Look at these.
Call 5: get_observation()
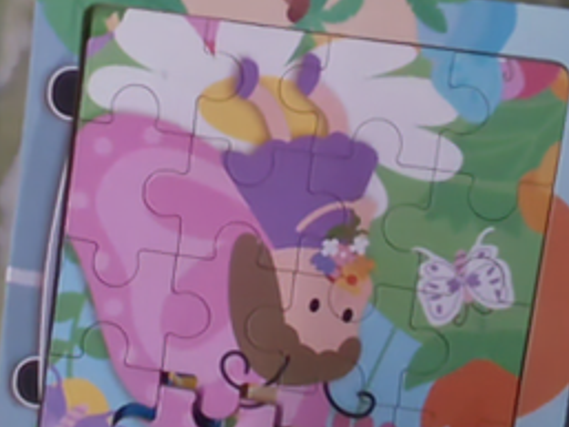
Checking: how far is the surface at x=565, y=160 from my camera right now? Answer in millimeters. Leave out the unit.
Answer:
257
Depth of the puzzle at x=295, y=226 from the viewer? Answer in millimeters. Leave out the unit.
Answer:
257
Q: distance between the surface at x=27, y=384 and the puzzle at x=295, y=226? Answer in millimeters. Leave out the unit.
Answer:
82
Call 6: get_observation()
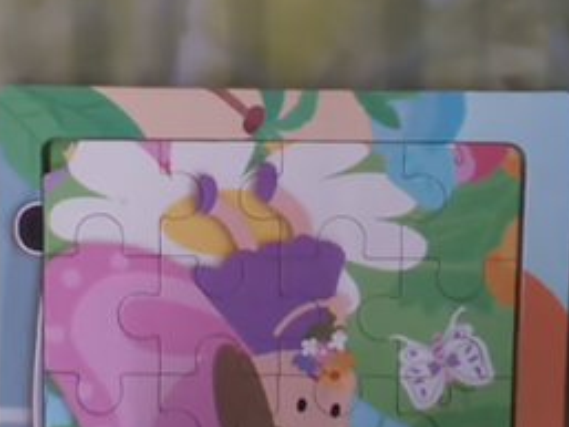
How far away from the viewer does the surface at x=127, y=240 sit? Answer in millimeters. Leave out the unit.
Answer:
256
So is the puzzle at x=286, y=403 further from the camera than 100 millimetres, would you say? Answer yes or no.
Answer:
yes
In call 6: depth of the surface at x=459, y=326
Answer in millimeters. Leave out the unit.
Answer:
263
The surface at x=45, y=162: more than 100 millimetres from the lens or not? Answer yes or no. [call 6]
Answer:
yes
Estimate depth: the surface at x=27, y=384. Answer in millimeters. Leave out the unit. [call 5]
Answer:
260
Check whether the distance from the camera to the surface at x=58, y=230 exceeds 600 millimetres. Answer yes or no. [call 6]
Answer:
no
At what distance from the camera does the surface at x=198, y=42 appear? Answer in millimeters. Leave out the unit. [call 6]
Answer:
258
